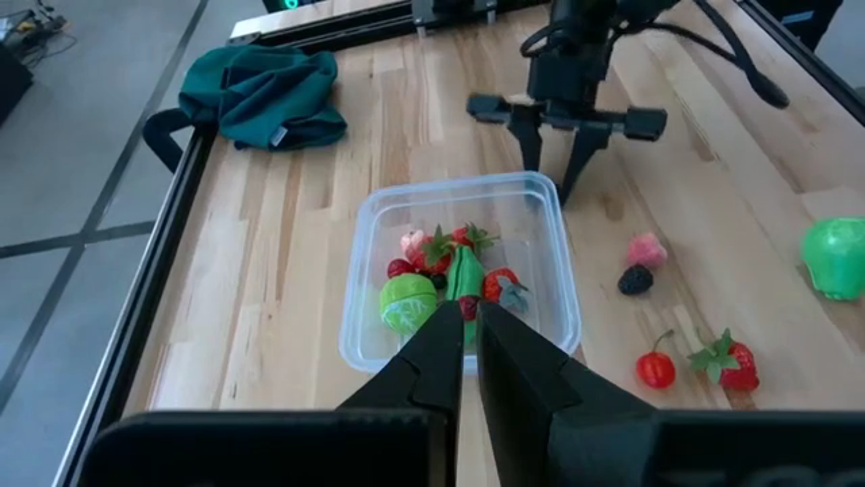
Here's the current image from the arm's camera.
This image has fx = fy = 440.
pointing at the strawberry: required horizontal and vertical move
right: 19.4cm, then down: 12.3cm
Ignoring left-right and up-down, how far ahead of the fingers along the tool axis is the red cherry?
16.7cm
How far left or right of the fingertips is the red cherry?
right: 14.6cm
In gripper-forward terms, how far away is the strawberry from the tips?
15.8cm
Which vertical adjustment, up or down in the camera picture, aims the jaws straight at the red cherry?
down
